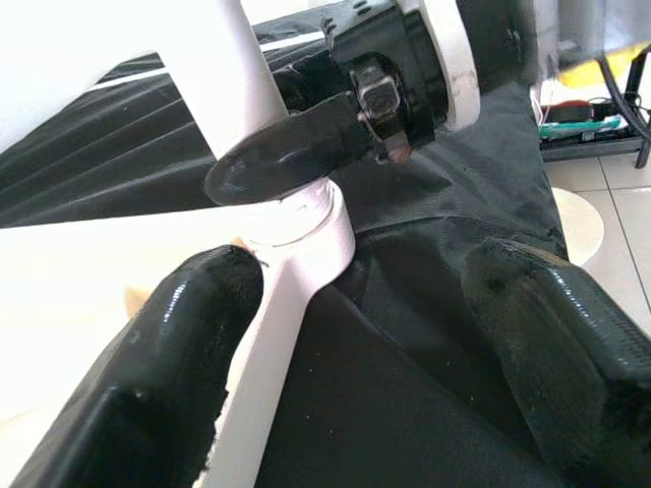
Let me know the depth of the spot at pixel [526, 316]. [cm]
That's 7.6 centimeters.
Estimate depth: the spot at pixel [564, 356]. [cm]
Approximately 6.5 centimeters.
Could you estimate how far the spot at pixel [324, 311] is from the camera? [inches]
It's about 8.8 inches away.
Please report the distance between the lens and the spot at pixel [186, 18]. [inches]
Around 5.8 inches.
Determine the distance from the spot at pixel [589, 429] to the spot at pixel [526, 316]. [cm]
About 2.1 centimeters.
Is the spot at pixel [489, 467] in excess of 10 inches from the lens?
nope
